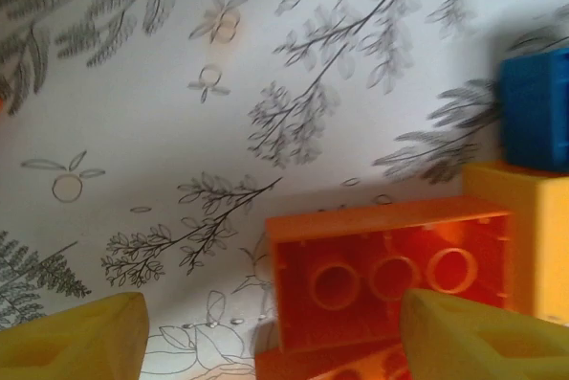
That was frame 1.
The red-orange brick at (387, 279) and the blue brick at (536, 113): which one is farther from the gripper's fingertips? the blue brick
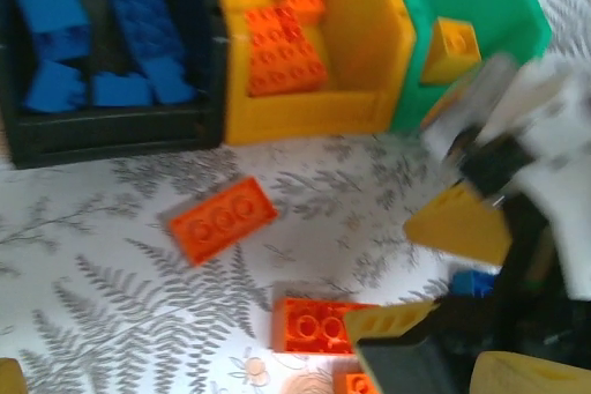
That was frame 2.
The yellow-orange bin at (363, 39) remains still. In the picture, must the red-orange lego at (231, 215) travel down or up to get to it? up
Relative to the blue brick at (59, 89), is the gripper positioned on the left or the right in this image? right
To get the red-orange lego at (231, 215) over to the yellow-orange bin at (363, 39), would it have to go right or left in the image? right
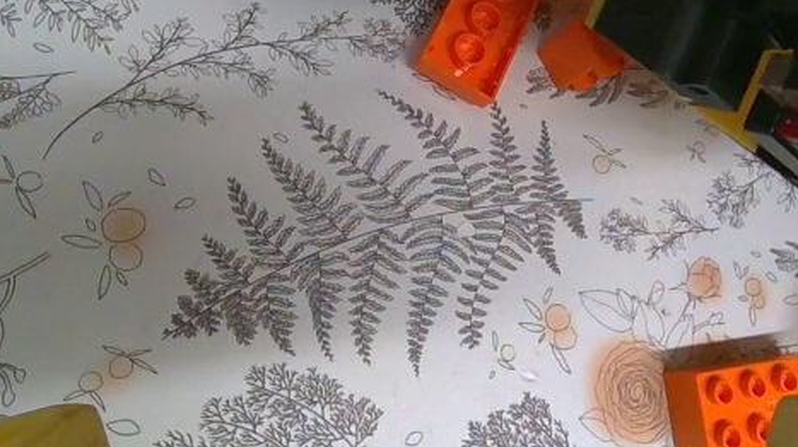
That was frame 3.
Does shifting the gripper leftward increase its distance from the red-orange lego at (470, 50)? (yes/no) yes
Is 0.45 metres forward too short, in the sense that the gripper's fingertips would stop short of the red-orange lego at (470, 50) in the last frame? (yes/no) no
